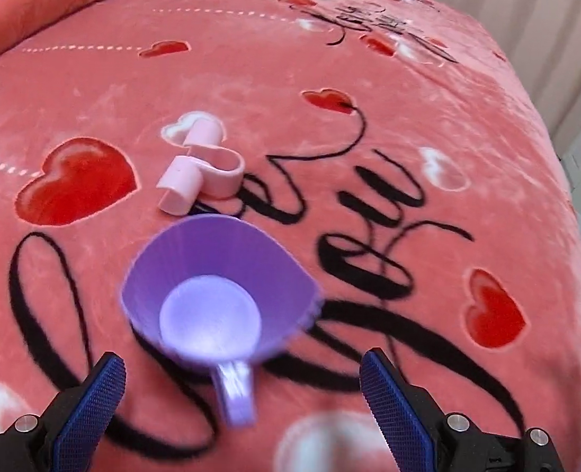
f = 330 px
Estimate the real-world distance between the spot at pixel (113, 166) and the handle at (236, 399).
About 189 mm.

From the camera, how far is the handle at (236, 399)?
Somewhere near 80 mm.

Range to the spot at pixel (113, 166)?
I'd estimate 201 mm.

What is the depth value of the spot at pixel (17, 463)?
Somewhere near 38 mm.

